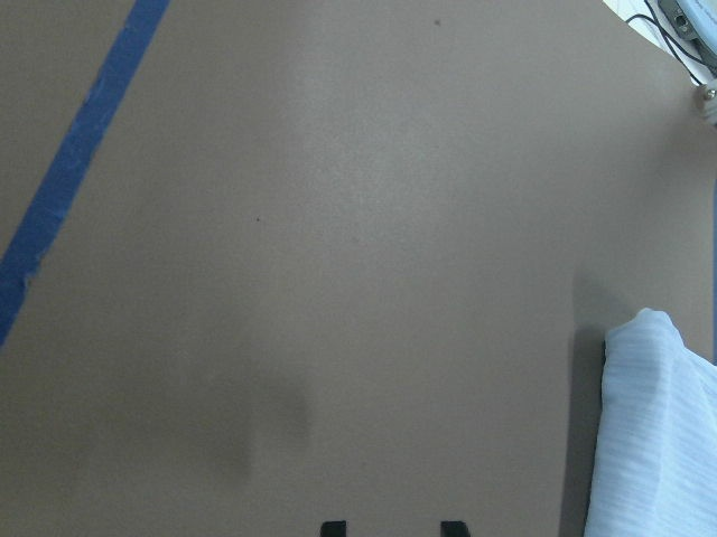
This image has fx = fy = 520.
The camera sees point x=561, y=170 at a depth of 0.306m.
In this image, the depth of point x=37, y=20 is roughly 0.172m.
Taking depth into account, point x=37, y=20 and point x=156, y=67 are 0.039m apart.
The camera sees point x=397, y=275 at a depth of 0.230m.
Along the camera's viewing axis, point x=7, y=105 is 0.163m out.
